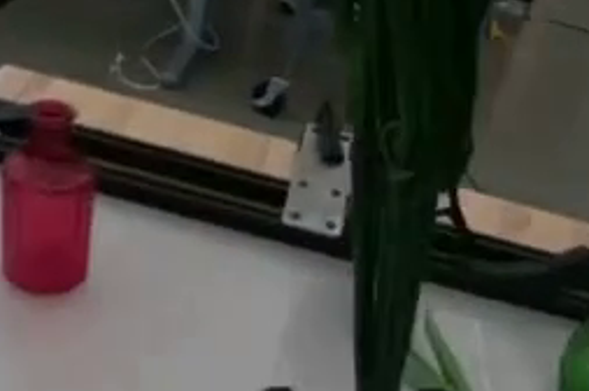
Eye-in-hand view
Determine the length of the red vase. A rough figure will do. Tell me briefly.
=> 0.13 m end to end.
I'm about to grab the red vase. How wide is it? A rough figure will do. Tell me briefly.
=> Roughly 0.06 m.
